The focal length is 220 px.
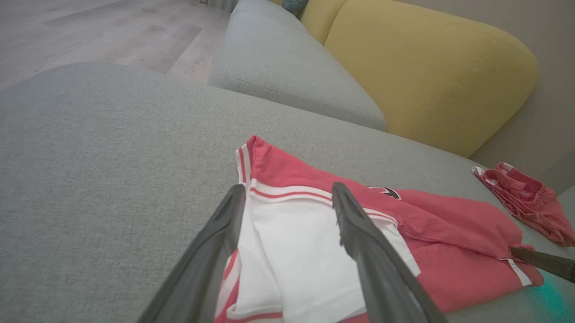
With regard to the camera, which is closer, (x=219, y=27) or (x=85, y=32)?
(x=85, y=32)

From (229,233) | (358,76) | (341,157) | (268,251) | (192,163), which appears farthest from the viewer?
(358,76)

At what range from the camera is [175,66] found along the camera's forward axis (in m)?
1.24

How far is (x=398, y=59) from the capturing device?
30.69 inches

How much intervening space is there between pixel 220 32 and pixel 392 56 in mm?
1929

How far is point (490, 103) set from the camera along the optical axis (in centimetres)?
60.7

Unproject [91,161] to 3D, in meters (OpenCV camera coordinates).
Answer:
(-0.177, -0.009, 0.192)

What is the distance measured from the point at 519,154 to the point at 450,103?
29.3 cm

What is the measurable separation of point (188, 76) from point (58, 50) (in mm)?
592

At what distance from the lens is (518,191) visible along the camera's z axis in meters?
0.41

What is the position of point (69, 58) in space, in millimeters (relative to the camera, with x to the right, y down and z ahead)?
(-1005, -523, 950)

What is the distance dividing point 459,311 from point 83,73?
55.1 cm

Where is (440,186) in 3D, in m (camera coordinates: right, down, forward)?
(0.259, 0.026, 0.364)

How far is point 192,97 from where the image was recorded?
332mm

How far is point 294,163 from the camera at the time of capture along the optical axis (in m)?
0.24

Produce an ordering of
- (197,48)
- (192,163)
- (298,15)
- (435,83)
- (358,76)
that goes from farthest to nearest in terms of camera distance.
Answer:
(298,15) → (197,48) → (358,76) → (435,83) → (192,163)

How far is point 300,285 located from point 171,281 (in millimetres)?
125

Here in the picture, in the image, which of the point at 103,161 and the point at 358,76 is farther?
the point at 358,76

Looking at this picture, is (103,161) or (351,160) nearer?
(103,161)

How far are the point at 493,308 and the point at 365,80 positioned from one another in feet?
2.97

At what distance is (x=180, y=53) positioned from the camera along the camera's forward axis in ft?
4.58

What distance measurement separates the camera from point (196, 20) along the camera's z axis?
6.973 feet

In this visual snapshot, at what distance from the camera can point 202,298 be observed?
0.198 ft
